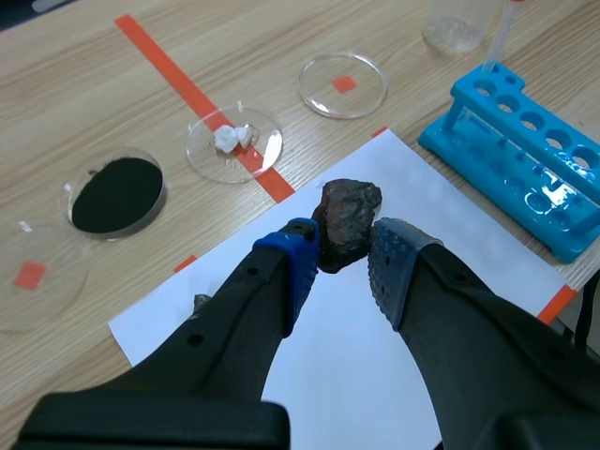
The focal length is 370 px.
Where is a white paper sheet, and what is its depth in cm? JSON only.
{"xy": [344, 377], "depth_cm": 25.8}
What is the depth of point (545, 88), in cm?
38.3
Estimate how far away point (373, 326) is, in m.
0.274
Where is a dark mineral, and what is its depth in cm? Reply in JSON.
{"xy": [344, 215], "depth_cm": 13.1}
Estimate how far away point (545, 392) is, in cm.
6.4
